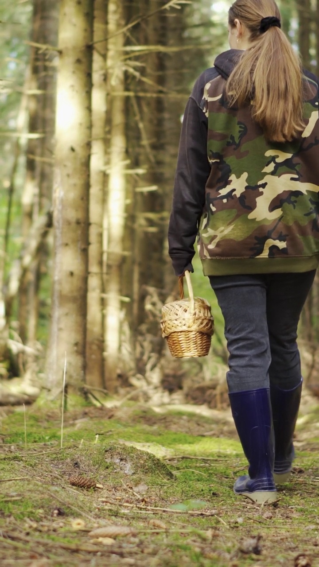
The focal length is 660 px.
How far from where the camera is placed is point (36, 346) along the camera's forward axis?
8.92 meters

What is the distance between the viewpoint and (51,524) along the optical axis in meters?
2.23

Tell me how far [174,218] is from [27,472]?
1.41 m

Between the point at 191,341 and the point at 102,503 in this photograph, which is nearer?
the point at 102,503

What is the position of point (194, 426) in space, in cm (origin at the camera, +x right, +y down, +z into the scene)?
(31, 126, 582)

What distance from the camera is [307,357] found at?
27.8 feet

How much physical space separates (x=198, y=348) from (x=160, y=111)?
7.76 meters

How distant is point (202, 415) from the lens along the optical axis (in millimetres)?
6531

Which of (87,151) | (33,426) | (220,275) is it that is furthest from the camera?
(87,151)

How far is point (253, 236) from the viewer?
3107 millimetres

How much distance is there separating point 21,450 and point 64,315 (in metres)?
2.01

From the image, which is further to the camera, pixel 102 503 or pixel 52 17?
pixel 52 17

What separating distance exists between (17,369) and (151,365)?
1677 mm

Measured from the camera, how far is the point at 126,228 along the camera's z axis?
8.89 m

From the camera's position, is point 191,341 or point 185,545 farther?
point 191,341

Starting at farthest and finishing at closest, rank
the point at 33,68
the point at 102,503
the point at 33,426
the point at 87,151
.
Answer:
the point at 33,68 > the point at 87,151 > the point at 33,426 > the point at 102,503

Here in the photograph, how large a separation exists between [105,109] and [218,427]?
3561mm

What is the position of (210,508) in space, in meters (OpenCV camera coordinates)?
(0.22, 0.97, 2.87)

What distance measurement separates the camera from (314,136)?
3.16 m

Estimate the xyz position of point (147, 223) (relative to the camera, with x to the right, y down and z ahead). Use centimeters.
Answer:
(-18, -93, 1022)

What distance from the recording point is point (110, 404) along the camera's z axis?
610 cm

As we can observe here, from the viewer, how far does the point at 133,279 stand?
10.0 meters

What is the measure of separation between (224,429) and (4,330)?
3.20 m
